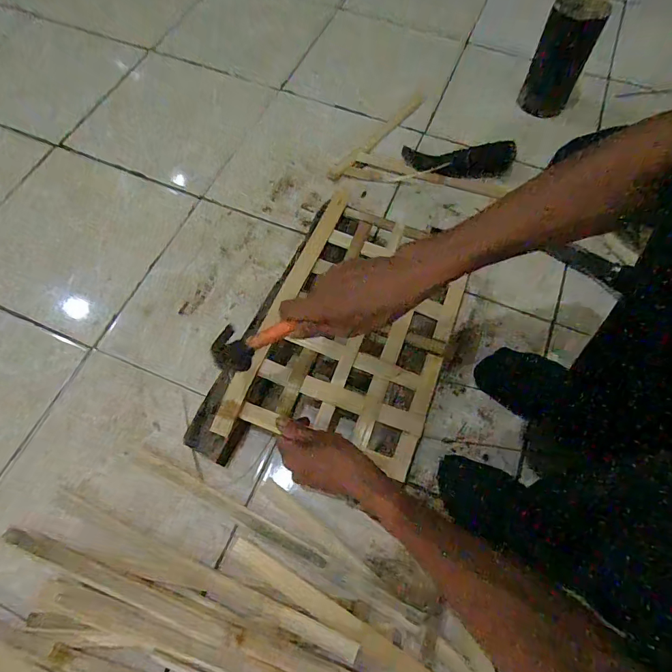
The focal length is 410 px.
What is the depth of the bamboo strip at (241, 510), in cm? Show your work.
Opposite edges: (140, 452), (325, 565)
Real size ~ 26.8 cm
Size in the image = sqrt((325 - 140)**2 + (565 - 452)**2) = 217 px
Distance = focal length * real size / size in the image = 410 * 26.8 / 217 = 50.6 cm
